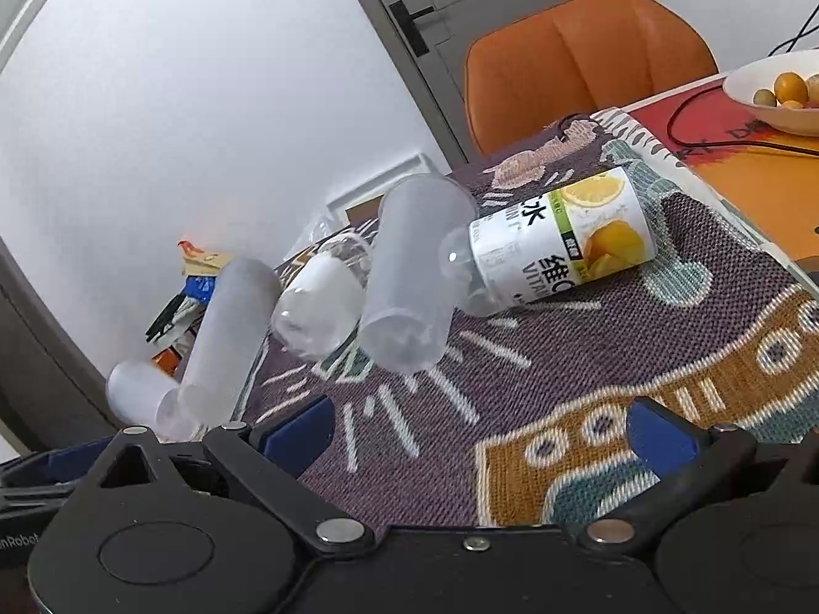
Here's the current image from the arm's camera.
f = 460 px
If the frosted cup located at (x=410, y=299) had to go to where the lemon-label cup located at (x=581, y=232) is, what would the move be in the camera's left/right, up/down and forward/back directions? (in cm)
right 9.9 cm, up 3.8 cm and back 2.5 cm
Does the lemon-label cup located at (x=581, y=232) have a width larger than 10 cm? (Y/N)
N
